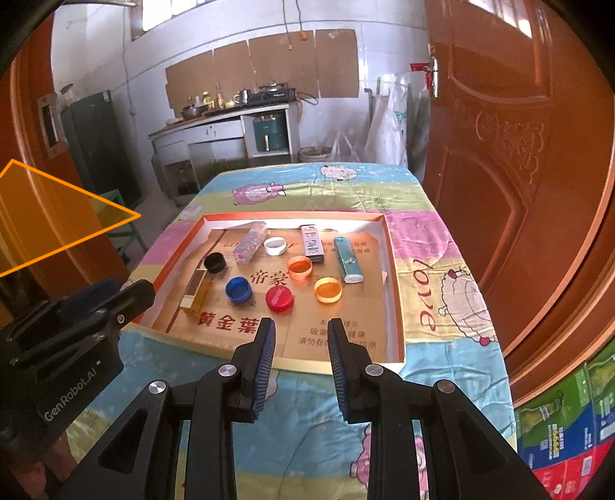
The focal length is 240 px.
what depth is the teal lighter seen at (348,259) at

I'd say 0.289 m.

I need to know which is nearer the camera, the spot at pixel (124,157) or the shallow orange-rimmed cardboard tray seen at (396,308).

The shallow orange-rimmed cardboard tray seen at (396,308), it seems.

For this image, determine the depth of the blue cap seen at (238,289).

About 0.269 m from the camera.

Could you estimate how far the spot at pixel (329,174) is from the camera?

Close to 0.533 m.

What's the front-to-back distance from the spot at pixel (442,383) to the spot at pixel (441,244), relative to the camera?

By about 0.260 m.

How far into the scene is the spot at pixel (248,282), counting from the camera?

Estimated at 0.291 m.

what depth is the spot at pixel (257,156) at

Approximately 1.654 m.

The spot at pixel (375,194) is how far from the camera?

Somewhere near 0.451 m.

